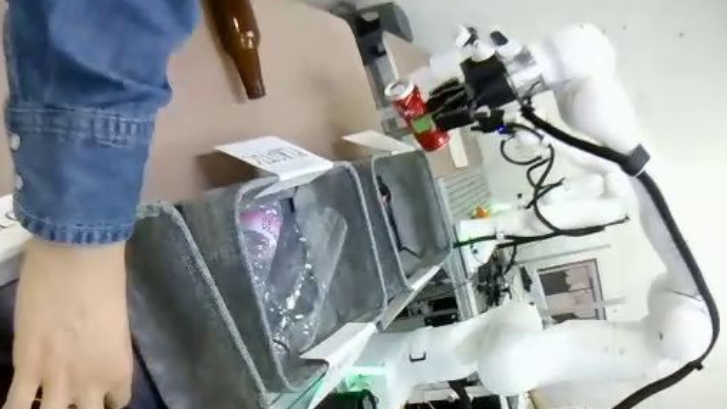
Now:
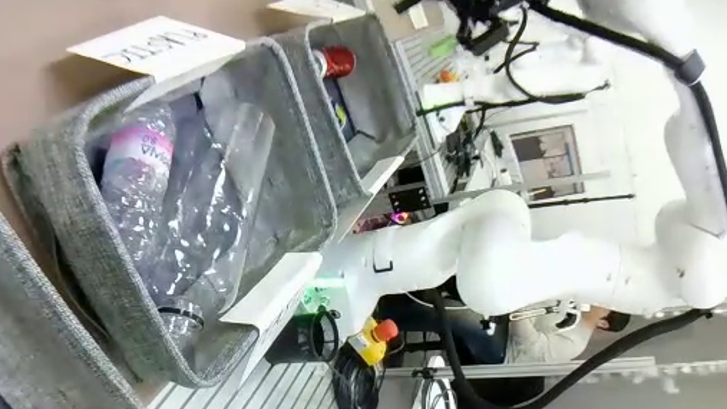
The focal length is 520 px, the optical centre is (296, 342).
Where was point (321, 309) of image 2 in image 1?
[364, 391]
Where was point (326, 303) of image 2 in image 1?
[368, 387]
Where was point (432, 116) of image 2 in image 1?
[466, 248]
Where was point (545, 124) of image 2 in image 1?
[570, 259]
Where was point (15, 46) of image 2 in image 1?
[174, 139]
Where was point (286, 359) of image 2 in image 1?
out of view
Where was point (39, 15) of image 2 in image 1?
[189, 120]
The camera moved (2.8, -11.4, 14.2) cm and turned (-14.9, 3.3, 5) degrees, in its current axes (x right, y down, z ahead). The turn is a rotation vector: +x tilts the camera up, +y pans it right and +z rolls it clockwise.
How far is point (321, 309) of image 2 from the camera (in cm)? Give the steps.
Match in image 1: (364, 391)
Lens distortion: small
Corrected for the turn = (364, 391) rotated by (14.9, -3.3, -5) degrees = (332, 250)
Disparity in y = 250 - 309 = -59 px
Pixels from centre = 250 - 342 = -92 px
Depth = (focal length * move down - pixels from centre * move ahead) / disparity = (520 * (-11.4) - (-92) * 14.2) / (-59) = (-5928 - (-1306.4)) / (-59) = -4621.6 / (-59) = 78.3 cm
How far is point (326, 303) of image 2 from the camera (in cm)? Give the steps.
Match in image 1: (368, 387)
Lens distortion: small
Corrected for the turn = (368, 387) rotated by (14.9, -3.3, -5) degrees = (336, 246)
Disparity in y = 246 - 303 = -57 px
Pixels from centre = 246 - 342 = -96 px
Depth = (focal length * move down - pixels from centre * move ahead) / disparity = (520 * (-11.4) - (-96) * 14.2) / (-57) = (-5928 - (-1363.2)) / (-57) = -4564.8 / (-57) = 80.1 cm
